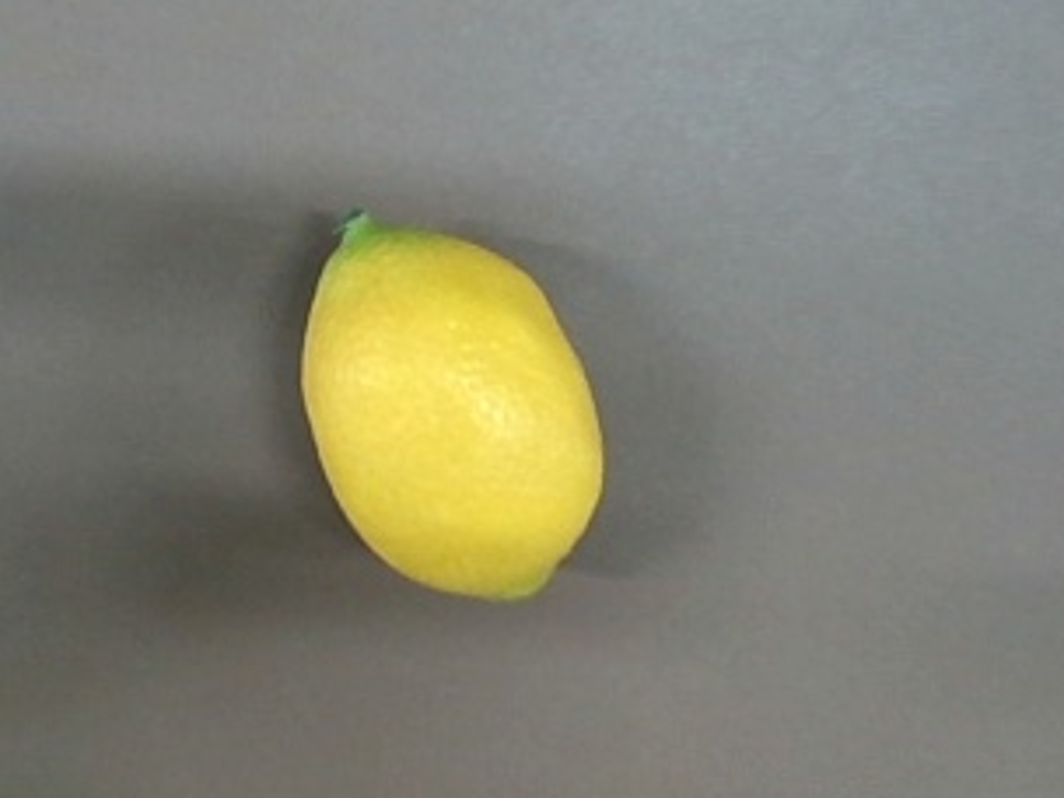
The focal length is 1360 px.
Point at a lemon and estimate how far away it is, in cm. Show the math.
Location: (449, 400)
Opposite edges: (413, 580), (491, 253)
Size in pixels = sqrt((491 - 413)^2 + (580 - 253)^2) = 336 px
Real size: about 7.2 cm
Depth = focal length * real size / size in pixels = 1360 * 7.2 / 336 = 29.1 cm
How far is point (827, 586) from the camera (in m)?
0.335
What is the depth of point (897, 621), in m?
0.336
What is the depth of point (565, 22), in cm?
31.5
